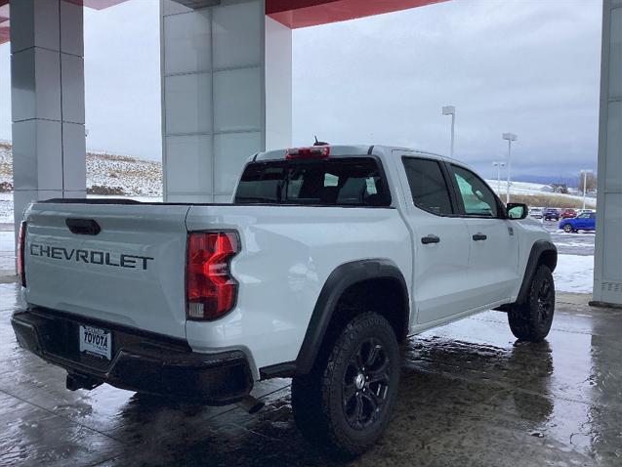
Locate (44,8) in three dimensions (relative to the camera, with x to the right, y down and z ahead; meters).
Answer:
(-5.01, -4.23, 10.85)

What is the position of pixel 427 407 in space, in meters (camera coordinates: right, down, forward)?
(0.84, 1.27, 4.19)

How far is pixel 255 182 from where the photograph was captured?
4.72 m

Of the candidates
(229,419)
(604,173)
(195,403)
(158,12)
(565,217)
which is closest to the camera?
(195,403)

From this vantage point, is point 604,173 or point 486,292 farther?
point 604,173

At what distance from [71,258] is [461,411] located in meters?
2.80

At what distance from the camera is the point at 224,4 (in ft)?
37.0

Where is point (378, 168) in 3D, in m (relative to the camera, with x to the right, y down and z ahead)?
(0.48, -0.46, 4.07)

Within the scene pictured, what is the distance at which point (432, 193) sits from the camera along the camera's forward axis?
4445 mm

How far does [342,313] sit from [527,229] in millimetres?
3161

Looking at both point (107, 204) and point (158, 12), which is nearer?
point (107, 204)

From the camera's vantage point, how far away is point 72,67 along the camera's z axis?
448 inches

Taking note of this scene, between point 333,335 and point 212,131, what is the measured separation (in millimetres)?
8997

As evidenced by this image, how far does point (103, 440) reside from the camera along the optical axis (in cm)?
364

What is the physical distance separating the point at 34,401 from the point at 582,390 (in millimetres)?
4228

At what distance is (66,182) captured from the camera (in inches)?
443

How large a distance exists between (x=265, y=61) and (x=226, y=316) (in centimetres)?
901

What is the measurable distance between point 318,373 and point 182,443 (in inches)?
42.7

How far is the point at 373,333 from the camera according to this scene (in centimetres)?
347

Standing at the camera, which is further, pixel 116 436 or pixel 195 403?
pixel 116 436

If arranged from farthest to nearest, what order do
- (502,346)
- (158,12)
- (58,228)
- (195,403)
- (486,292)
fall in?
(158,12) → (502,346) → (486,292) → (58,228) → (195,403)

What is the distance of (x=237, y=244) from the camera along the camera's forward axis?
2.67 meters

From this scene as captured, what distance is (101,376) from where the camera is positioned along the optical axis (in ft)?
9.62
